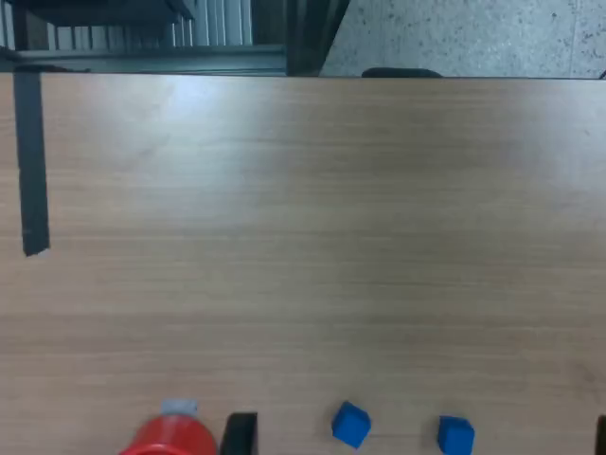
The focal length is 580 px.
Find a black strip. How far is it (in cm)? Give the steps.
Location: (28, 87)
Opposite edges: (26, 73), (36, 253)
Size in pixels = sqrt((36 - 26)^2 + (253 - 73)^2) = 180 px
True size: about 15.4 cm
Depth = focal length * true size / size in pixels = 580 * 15.4 / 180 = 49.6 cm
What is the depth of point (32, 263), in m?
0.515
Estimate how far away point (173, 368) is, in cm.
53.1
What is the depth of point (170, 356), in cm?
53.0
